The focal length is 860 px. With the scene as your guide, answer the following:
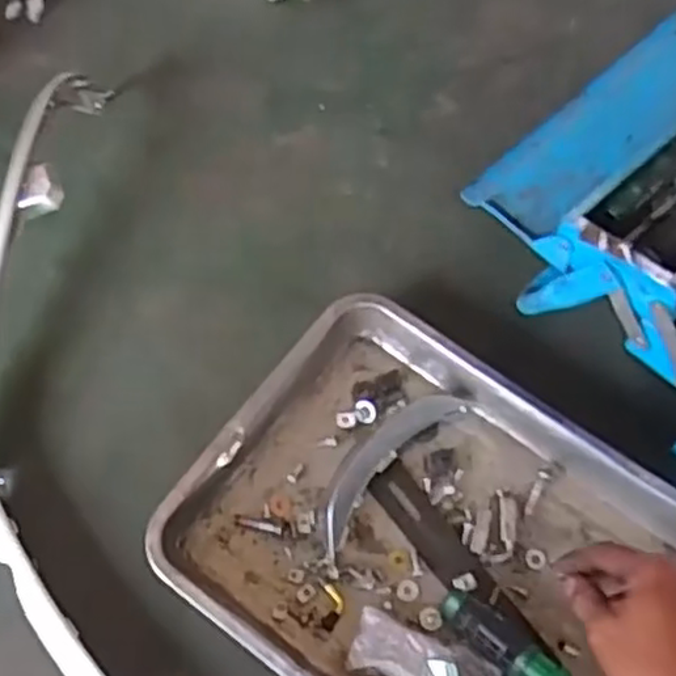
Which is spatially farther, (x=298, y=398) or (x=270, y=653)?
(x=298, y=398)

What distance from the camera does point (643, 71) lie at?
29.15 inches

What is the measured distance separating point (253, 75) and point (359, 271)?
0.24m

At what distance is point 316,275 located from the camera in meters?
0.79

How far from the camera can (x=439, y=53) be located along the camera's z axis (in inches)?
34.37

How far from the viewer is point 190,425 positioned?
2.399ft

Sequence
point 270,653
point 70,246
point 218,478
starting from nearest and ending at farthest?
point 270,653
point 218,478
point 70,246

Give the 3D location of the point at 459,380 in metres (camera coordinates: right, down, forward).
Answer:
(0.102, 0.036, 0.731)

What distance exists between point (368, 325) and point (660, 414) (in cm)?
25.0

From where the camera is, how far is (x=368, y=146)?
0.84 meters

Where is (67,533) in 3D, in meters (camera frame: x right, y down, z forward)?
(-0.215, 0.155, 0.670)

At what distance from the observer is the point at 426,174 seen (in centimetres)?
82.0

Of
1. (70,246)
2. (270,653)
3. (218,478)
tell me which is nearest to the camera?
(270,653)

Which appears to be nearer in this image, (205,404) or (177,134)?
(205,404)

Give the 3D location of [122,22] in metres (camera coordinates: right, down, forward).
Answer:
(-0.222, -0.323, 0.884)

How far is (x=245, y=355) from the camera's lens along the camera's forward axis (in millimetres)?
758

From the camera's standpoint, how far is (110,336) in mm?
753

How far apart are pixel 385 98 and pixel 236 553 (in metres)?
0.46

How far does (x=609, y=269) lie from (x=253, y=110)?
0.41m

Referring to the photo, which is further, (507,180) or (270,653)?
(507,180)

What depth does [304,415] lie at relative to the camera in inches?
28.78

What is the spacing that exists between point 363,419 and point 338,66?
0.37m

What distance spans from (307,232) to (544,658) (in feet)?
1.38
